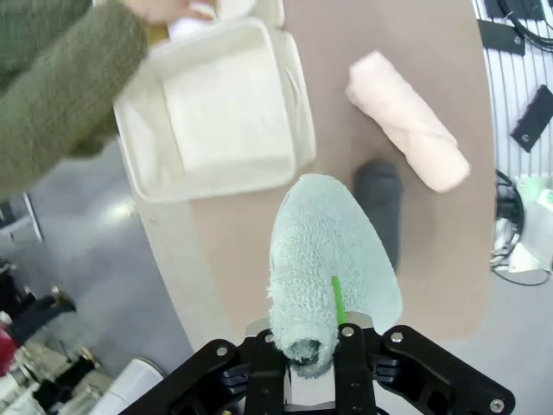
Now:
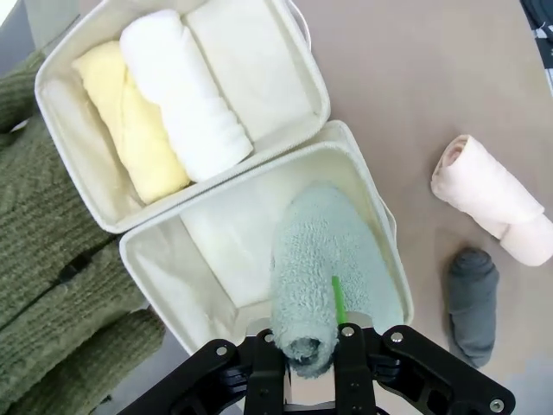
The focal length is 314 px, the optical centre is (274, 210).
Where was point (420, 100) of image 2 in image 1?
[356, 31]
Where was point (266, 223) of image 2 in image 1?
[222, 102]
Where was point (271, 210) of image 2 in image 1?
[228, 92]
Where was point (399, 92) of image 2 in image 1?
[340, 22]
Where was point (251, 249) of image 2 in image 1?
[207, 121]
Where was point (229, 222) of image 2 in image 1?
[197, 97]
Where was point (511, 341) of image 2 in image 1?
[425, 289]
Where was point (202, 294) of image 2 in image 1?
[160, 143]
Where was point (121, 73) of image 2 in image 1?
out of view
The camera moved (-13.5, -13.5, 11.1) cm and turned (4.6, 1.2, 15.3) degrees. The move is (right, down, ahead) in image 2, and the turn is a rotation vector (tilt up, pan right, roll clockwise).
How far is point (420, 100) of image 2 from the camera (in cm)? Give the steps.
Same point in image 1: (356, 31)
Lens distortion: too large to triangulate
Depth by eye ≈ 34.3 cm
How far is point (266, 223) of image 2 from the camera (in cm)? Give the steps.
Same point in image 1: (222, 102)
Lens distortion: too large to triangulate
Depth by eye ≈ 43.1 cm
